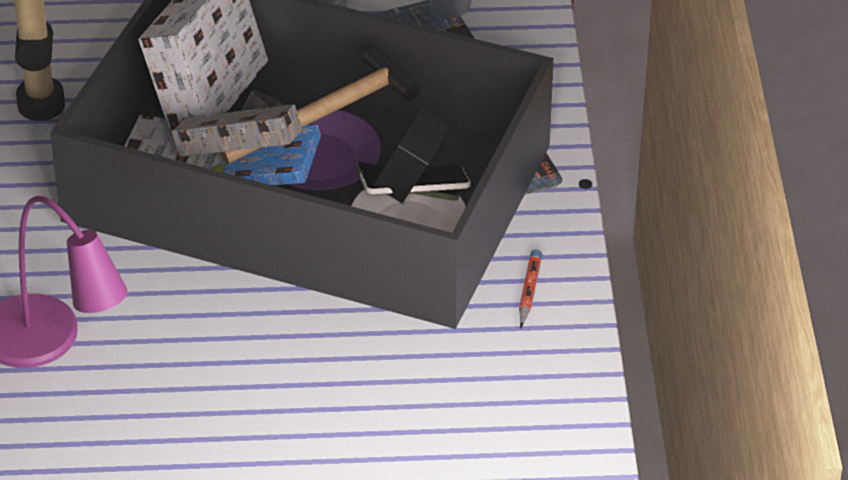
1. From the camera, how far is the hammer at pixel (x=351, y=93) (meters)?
3.96 meters
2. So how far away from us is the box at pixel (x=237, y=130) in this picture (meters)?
3.85 meters
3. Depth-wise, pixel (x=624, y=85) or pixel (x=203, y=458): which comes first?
Pixel (x=203, y=458)
